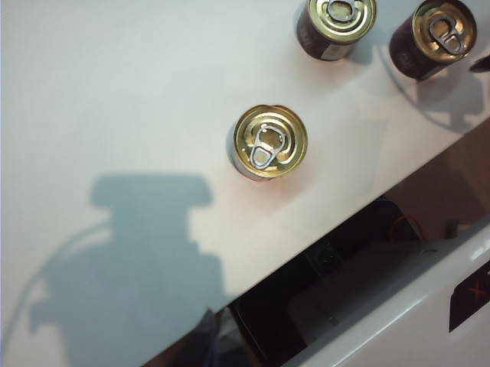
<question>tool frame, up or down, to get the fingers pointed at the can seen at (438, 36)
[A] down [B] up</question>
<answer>[B] up</answer>
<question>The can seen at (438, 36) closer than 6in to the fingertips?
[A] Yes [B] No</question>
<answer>[B] No</answer>
